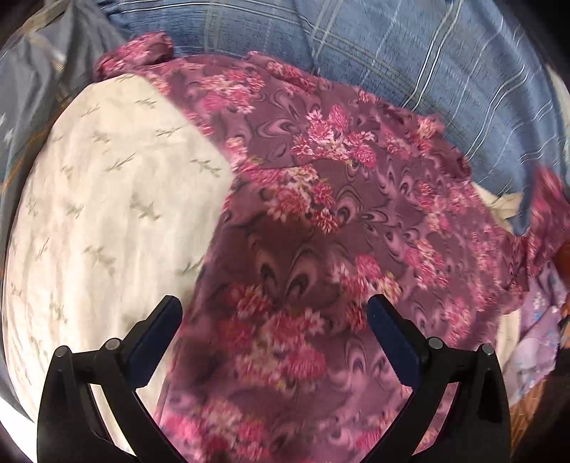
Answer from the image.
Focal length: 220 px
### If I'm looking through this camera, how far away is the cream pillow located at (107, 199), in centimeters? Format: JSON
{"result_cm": 12.3}

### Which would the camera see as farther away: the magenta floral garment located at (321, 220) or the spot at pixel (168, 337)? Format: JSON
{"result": "magenta floral garment located at (321, 220)"}

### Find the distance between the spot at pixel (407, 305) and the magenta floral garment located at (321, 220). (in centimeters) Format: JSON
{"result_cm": 10.6}

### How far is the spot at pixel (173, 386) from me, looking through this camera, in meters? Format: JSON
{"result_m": 0.097}

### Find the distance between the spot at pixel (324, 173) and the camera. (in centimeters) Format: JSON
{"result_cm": 16.8}

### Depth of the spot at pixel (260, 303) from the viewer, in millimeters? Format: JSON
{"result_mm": 127}

